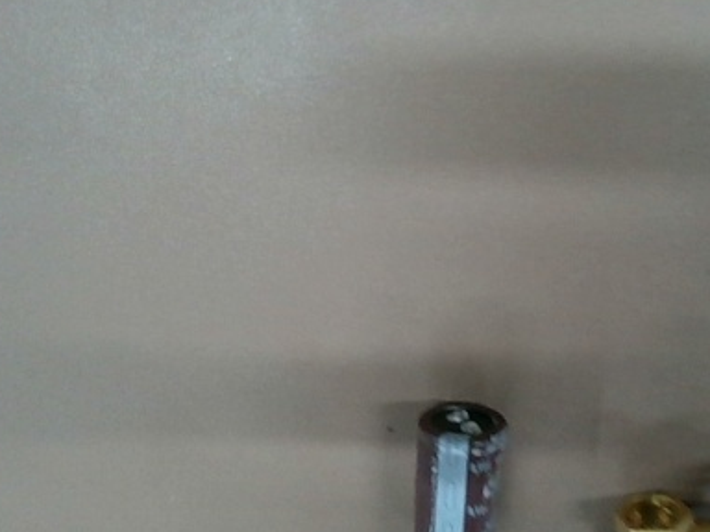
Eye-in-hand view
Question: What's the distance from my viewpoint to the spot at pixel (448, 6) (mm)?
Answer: 221

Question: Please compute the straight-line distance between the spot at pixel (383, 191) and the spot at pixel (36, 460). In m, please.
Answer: 0.169

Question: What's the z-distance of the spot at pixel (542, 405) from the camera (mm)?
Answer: 246

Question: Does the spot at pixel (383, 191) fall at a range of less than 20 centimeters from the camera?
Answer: No

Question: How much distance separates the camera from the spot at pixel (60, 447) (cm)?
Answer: 27.9

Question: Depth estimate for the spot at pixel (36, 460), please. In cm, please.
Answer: 28.2

